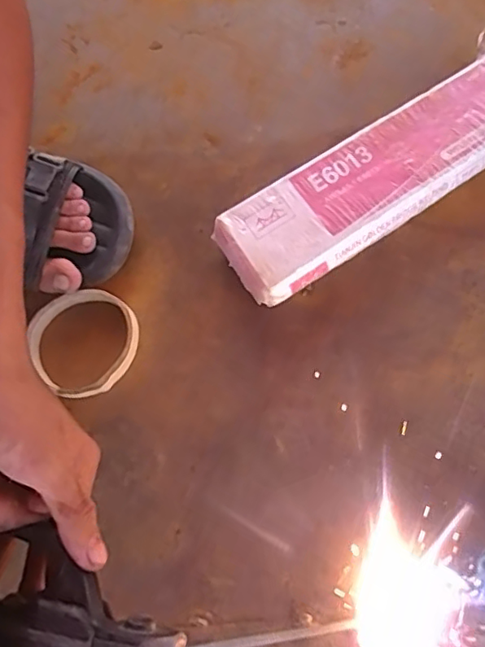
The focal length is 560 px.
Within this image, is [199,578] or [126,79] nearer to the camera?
[199,578]

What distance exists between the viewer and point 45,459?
1.005 ft

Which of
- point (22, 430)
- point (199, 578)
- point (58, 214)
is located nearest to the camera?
point (22, 430)

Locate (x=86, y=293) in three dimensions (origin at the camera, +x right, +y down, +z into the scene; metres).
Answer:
(-0.133, -0.028, 0.484)

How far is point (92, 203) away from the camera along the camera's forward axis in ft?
1.631

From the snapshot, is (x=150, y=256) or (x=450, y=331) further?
(x=150, y=256)

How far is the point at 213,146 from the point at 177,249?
0.360 ft

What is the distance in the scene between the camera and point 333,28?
21.20 inches

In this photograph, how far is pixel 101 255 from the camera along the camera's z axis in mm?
494

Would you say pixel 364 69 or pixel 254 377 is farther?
pixel 364 69

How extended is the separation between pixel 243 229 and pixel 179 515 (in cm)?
22.1

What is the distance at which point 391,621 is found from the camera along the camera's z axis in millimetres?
411

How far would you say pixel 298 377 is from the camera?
1.502 ft

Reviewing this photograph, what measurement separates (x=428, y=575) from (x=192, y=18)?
0.554 meters

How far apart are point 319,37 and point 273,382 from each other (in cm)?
35.7

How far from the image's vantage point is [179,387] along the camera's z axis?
1.548 feet

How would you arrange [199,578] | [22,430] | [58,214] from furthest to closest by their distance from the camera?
[58,214]
[199,578]
[22,430]

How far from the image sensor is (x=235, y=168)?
511mm

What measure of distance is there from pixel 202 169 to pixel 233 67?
0.122 meters

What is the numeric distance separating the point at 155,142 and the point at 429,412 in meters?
0.344

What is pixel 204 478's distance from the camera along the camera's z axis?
45.5cm

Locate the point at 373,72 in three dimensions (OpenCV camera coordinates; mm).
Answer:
(130, -248, 512)

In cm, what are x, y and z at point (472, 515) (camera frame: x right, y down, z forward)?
(16.3, 13.2, 42.0)
